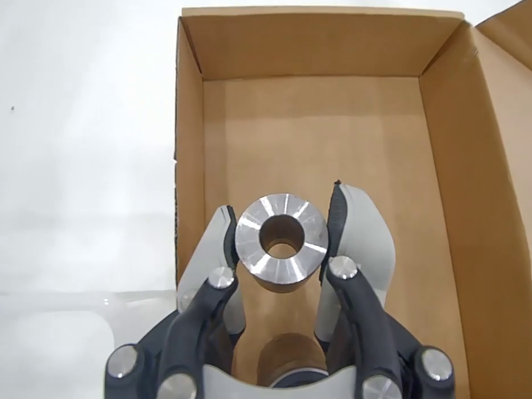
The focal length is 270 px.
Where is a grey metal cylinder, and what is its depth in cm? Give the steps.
Position in the image: (274, 219)
Edges: (248, 206), (313, 271)
Size in pixels = sqrt((313 - 248)^2 + (271 - 206)^2) = 92 px
Physical size ≈ 3.7 cm
Distance = focal length * physical size / size in pixels = 270 * 3.7 / 92 = 10.9 cm
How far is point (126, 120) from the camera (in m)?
0.230
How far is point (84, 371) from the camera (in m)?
0.192
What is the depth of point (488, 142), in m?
0.187
